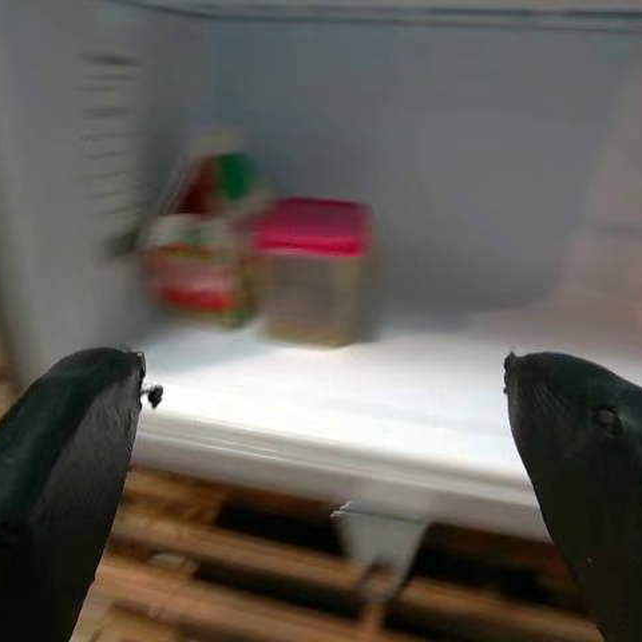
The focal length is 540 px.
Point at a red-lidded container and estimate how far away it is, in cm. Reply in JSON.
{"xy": [313, 266], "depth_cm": 29.0}
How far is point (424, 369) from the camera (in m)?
0.295
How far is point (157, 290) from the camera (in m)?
0.318
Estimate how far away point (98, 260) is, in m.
0.276
